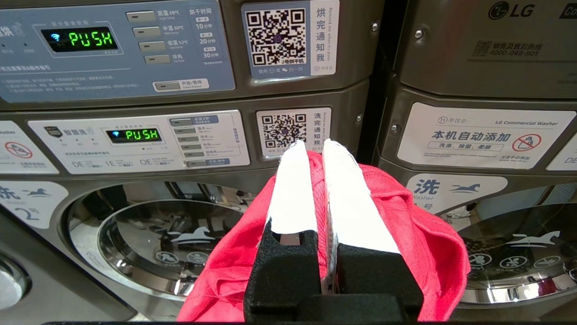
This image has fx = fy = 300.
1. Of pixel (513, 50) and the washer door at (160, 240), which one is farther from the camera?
The washer door at (160, 240)
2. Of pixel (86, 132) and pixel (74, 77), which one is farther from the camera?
Pixel (86, 132)
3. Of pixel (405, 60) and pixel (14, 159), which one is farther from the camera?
Pixel (14, 159)
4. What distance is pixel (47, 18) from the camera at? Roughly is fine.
Roughly 29 cm
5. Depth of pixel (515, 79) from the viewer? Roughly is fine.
Roughly 33 cm
